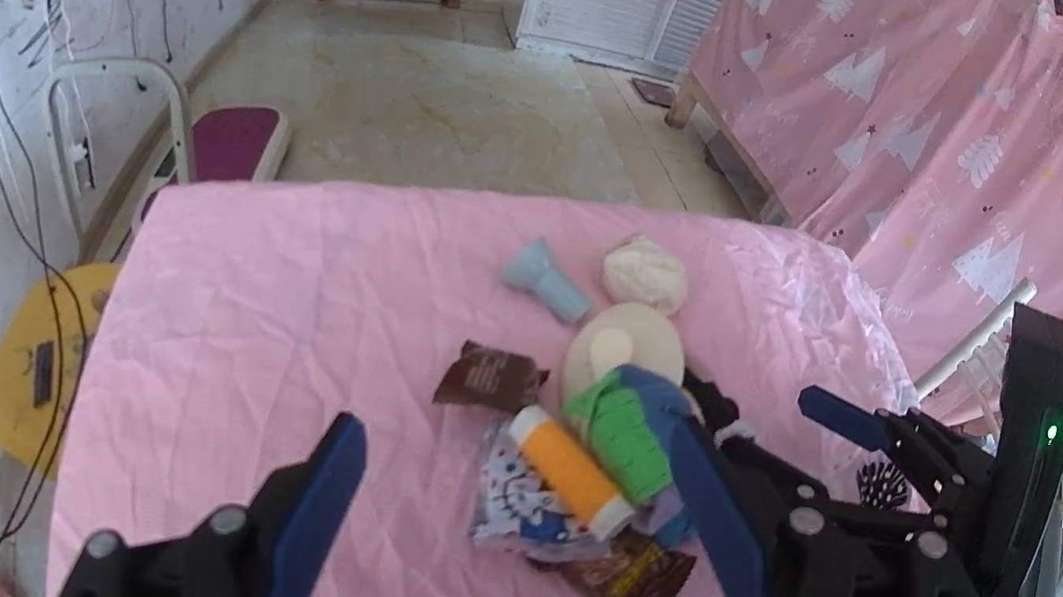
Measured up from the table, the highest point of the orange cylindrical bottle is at 5.4 centimeters.
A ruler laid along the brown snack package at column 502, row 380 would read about 4.2 centimeters.
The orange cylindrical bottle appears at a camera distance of 16.4 centimeters.
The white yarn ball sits 26.9 centimeters from the camera.
